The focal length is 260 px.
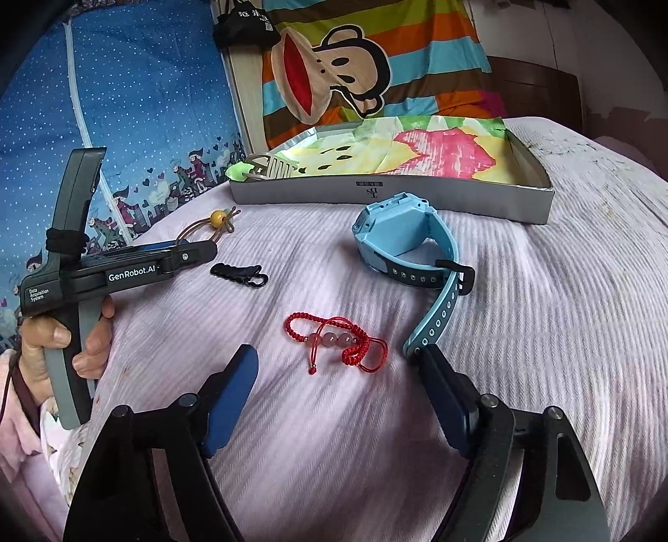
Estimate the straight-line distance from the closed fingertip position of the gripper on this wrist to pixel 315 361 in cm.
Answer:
1.3

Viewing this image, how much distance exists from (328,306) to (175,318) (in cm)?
10.7

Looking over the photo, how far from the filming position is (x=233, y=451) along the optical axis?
9.2 centimetres

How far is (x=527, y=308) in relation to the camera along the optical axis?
0.344 ft

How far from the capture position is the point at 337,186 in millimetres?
223

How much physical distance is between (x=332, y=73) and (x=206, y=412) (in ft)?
5.118

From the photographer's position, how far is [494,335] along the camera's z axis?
0.342 ft

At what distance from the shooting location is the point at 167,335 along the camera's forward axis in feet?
0.449

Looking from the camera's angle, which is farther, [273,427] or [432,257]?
[432,257]

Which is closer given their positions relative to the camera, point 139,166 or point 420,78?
point 139,166

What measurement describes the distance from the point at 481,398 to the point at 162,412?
0.345ft

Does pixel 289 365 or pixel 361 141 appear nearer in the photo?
pixel 289 365

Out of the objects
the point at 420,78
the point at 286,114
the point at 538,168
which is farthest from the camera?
the point at 286,114

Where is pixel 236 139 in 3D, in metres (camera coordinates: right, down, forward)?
(-0.481, -0.694, 1.047)

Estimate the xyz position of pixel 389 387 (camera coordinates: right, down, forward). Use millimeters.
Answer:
(25, 49, 109)

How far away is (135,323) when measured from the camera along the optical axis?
5.92 inches

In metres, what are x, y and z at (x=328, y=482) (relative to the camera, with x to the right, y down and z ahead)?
(-0.003, 0.081, 0.080)

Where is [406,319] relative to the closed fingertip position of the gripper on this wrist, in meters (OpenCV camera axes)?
(0.036, -0.016, 0.003)

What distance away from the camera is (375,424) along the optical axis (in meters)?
0.098

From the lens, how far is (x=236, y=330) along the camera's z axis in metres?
0.148

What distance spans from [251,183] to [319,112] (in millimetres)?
1143

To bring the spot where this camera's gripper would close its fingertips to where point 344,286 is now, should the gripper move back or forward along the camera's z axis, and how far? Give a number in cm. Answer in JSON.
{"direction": "forward", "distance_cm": 3.2}

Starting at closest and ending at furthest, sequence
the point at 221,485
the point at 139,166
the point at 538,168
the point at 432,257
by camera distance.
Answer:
1. the point at 221,485
2. the point at 432,257
3. the point at 538,168
4. the point at 139,166

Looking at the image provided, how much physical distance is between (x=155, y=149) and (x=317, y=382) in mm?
1013

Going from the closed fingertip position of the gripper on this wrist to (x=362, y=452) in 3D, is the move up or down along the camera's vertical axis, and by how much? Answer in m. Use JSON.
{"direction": "down", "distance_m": 0.035}

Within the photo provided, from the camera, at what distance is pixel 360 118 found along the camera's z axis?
114.8cm

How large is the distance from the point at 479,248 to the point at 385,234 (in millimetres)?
64
